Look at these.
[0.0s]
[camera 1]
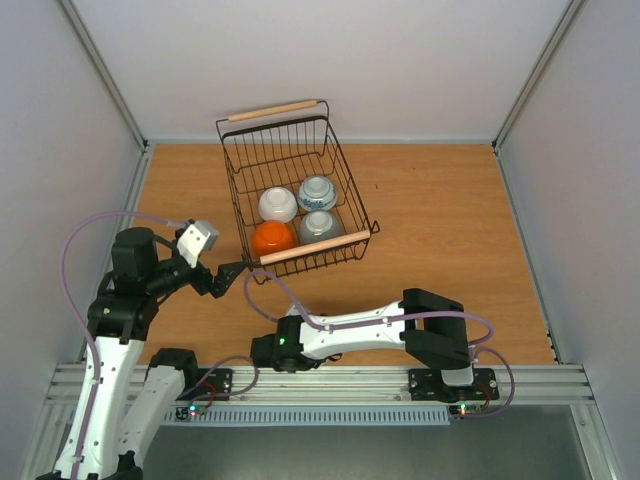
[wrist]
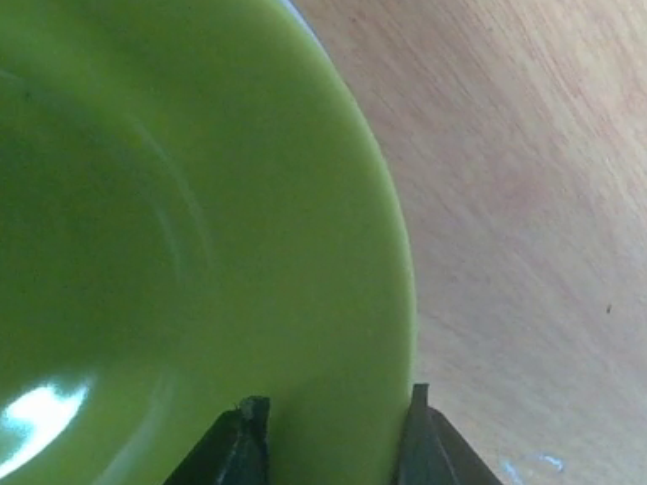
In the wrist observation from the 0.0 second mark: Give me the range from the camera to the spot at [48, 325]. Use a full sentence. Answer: In camera coordinates, the spot at [48, 325] has a depth of 119mm.
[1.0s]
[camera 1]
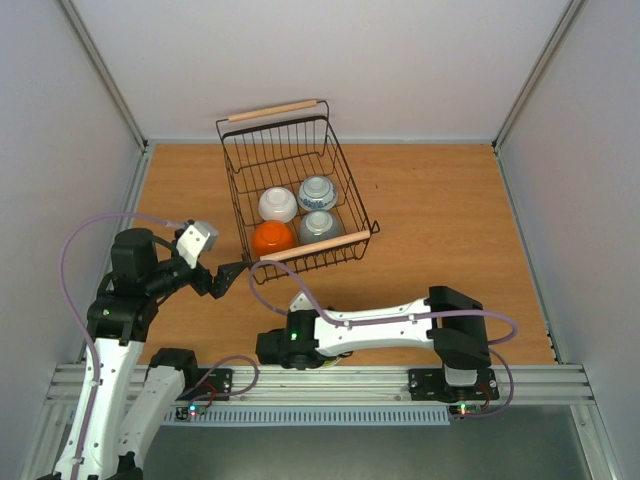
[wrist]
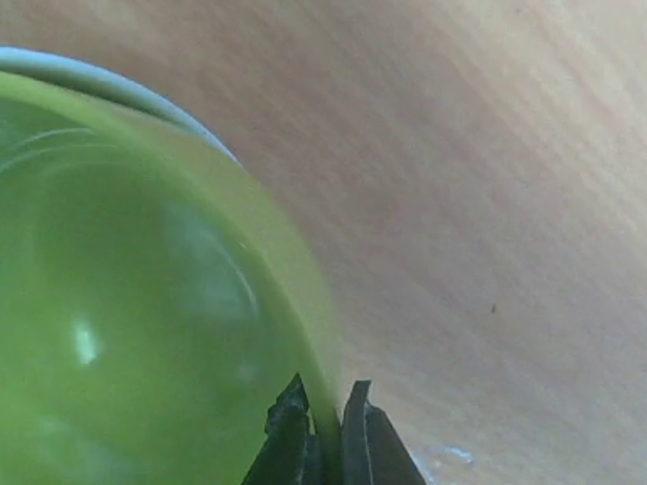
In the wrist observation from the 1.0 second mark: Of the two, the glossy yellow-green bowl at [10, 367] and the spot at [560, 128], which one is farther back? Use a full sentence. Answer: Between the spot at [560, 128] and the glossy yellow-green bowl at [10, 367], the one that lies farther from the camera is the spot at [560, 128].
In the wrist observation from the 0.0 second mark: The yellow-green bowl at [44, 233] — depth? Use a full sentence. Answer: From where the picture was taken, the yellow-green bowl at [44, 233] is about 112mm away.
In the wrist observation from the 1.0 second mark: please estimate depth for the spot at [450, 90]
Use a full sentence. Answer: The distance between the lens and the spot at [450, 90] is 238mm.
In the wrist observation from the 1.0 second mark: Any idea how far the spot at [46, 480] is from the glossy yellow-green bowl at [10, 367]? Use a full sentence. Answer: Between the spot at [46, 480] and the glossy yellow-green bowl at [10, 367], the distance is 27mm.
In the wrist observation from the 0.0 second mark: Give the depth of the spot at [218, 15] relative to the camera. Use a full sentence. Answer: Measured from the camera, the spot at [218, 15] is 66mm away.
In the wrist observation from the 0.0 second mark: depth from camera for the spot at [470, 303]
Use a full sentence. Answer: From the lens, the spot at [470, 303] is about 197mm away.
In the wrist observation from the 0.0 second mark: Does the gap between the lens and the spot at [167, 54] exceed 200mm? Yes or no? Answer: No
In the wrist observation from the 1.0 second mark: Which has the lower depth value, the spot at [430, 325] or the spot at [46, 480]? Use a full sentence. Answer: Between the spot at [430, 325] and the spot at [46, 480], the one more in the foreground is the spot at [46, 480].
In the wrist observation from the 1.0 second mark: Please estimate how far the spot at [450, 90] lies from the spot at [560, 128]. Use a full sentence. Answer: The vector from the spot at [450, 90] to the spot at [560, 128] has a length of 64mm.
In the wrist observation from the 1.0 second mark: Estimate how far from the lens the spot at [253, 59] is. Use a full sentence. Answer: The spot at [253, 59] lies at roughly 195mm from the camera.
